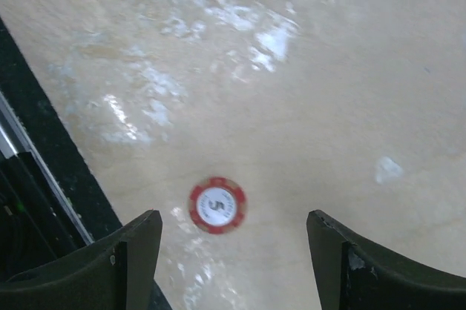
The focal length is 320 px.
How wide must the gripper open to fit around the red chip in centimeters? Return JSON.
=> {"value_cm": 3.9}
